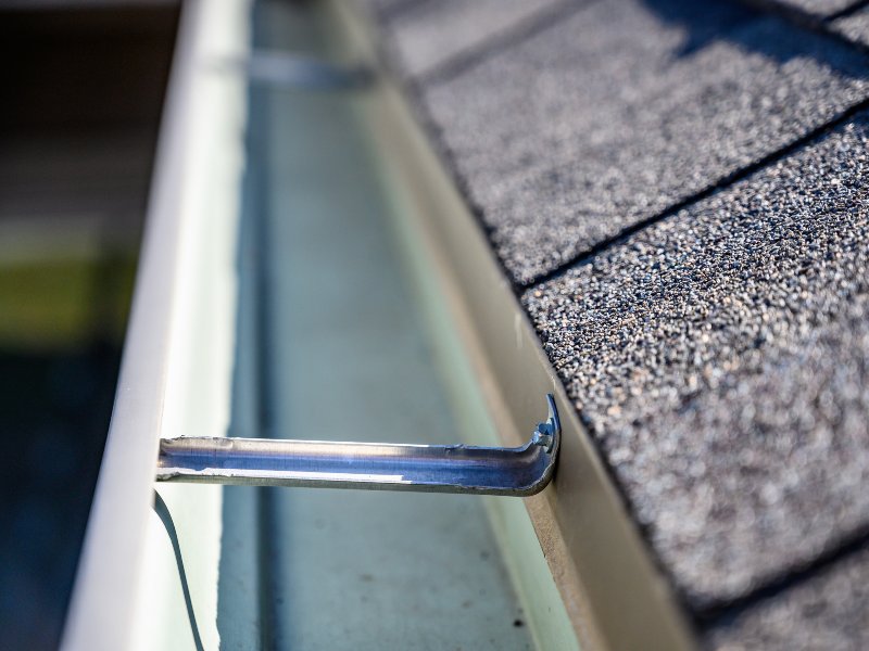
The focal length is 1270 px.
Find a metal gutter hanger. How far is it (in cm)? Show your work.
Pixel: (365, 462)
Edges: (160, 462), (554, 466)
Size in the image = √((554 − 160)² + (466 − 462)²) = 394 px
Physical size ≈ 12.0 cm
Distance from the camera = focal length × physical size ÷ size in the image = 1270 × 12.0 ÷ 394 = 38.7 cm
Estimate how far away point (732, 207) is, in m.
0.416
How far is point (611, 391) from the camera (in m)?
0.358
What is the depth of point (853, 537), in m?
0.306
